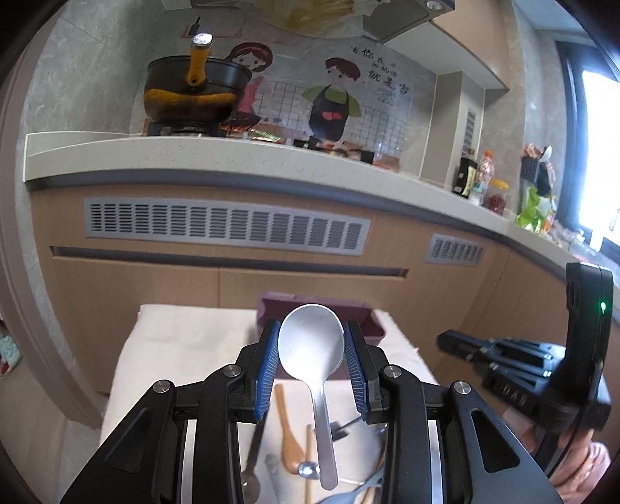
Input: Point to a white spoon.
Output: <312, 341>
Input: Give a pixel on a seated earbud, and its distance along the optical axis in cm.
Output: I don't see any seated earbud in this image.
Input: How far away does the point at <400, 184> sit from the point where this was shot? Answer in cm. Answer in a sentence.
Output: That's 43.0 cm.
